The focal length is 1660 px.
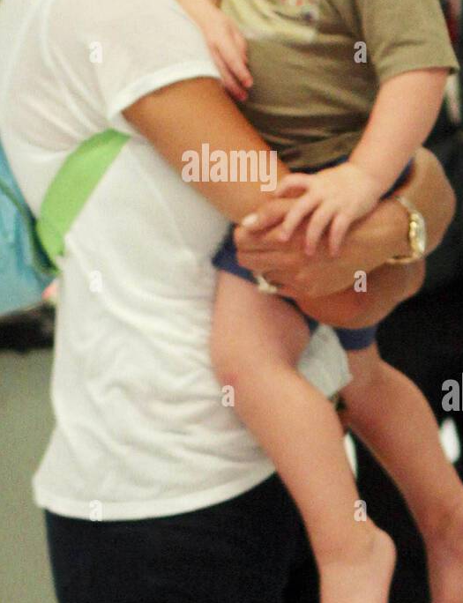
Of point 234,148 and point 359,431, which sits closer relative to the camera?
point 234,148

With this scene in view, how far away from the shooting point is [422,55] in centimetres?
166

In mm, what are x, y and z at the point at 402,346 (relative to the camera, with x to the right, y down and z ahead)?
(320, 83, 3110)

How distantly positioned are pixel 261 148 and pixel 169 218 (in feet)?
0.40

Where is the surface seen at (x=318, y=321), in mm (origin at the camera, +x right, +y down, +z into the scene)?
(95, 21, 1810)

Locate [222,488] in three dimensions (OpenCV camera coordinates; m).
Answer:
(-0.01, 0.19, 1.73)

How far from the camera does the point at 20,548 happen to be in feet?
11.4

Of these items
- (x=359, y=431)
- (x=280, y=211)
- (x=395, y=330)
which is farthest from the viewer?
(x=395, y=330)

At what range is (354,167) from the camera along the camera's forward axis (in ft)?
5.47

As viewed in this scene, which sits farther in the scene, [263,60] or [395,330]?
[395,330]

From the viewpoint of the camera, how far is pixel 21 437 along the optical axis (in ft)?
11.3

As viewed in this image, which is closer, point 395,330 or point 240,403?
point 240,403

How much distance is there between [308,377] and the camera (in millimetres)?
1816

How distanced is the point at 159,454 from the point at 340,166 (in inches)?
13.7

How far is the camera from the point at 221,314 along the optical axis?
1.69 m

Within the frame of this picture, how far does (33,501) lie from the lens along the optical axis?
3.44m

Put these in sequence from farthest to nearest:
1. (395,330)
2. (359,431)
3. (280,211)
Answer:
(395,330)
(359,431)
(280,211)

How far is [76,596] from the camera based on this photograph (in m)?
1.79

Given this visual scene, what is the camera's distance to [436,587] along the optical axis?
2.08 metres

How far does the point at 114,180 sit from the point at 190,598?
438mm

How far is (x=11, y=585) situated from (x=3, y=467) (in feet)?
0.86

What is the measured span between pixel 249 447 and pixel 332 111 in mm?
368

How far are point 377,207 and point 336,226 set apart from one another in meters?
0.09
